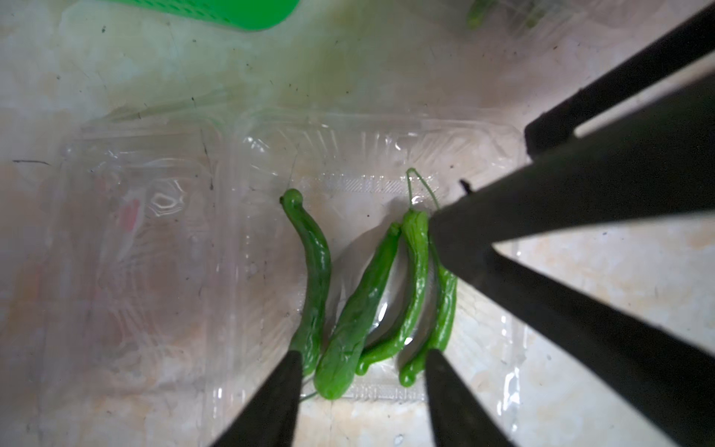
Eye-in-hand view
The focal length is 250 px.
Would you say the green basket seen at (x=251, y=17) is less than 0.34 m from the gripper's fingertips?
yes
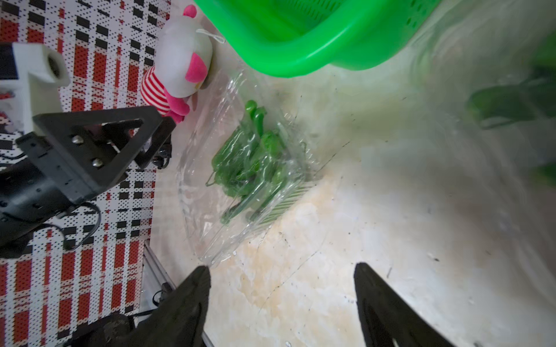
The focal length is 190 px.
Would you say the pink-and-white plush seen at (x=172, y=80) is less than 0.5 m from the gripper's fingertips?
yes
